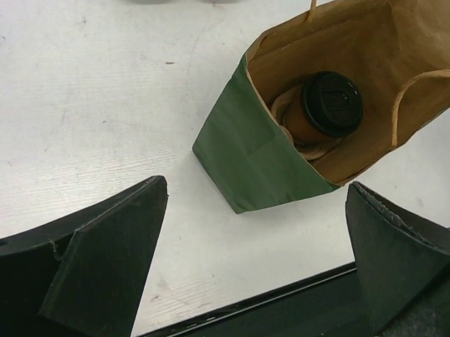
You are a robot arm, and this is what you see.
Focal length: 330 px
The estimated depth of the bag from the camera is 29cm.
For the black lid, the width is 8cm.
